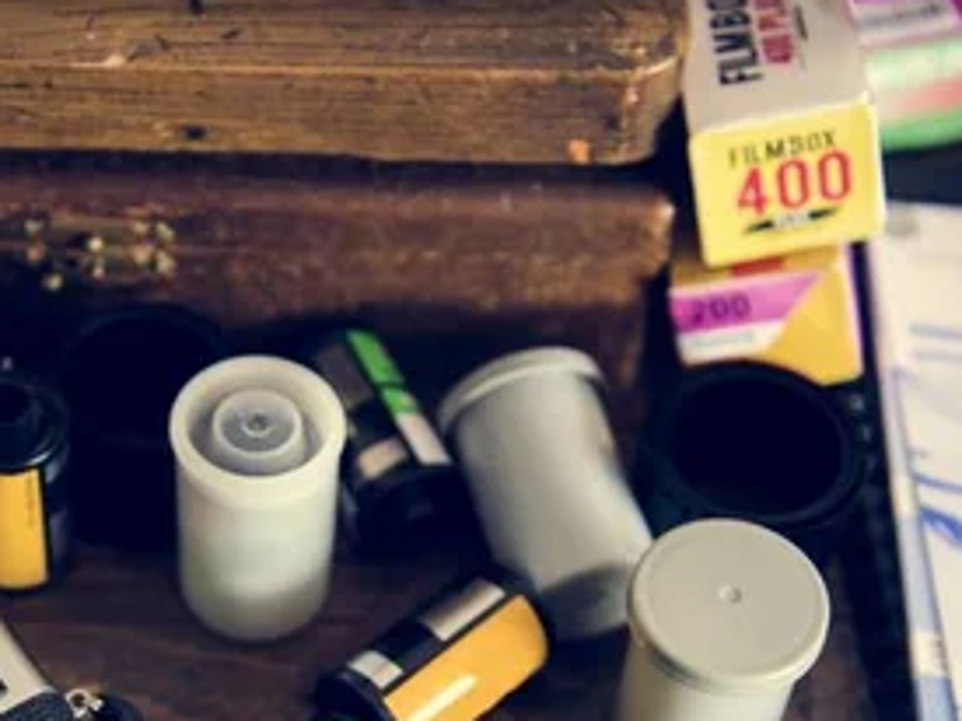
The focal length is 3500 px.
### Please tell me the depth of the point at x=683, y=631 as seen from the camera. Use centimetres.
61.9

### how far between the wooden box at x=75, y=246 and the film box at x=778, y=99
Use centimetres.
13.6

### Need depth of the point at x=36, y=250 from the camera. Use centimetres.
66.5

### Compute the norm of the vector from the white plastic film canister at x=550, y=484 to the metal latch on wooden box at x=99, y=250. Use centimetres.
9.7

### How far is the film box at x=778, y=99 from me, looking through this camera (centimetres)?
66.1

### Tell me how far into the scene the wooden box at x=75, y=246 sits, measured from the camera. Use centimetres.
66.5

